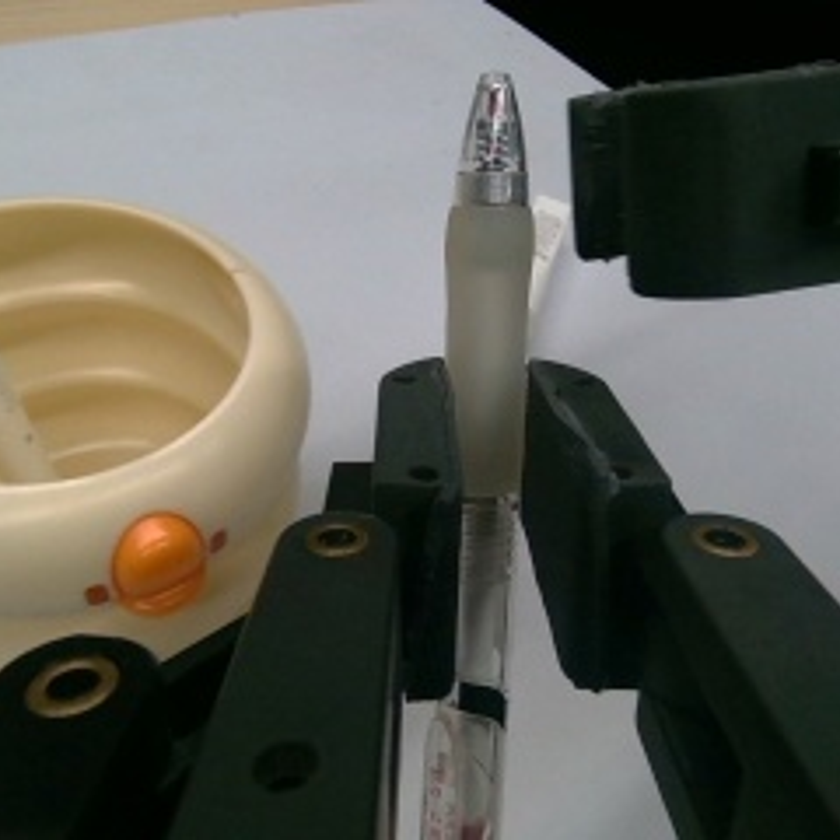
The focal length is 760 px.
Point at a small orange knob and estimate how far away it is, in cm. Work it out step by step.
Pixel: (159, 568)
Edges: (113, 563), (204, 563)
Span in pixels = 204 - 113 = 91 px
Actual span ≈ 1.5 cm
Distance = focal length * actual span / span in pixels = 760 * 1.5 / 91 = 12.5 cm
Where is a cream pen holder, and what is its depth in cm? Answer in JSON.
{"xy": [141, 330], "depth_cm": 19.4}
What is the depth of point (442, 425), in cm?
8.3
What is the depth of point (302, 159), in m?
0.374
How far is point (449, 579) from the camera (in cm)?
7.8
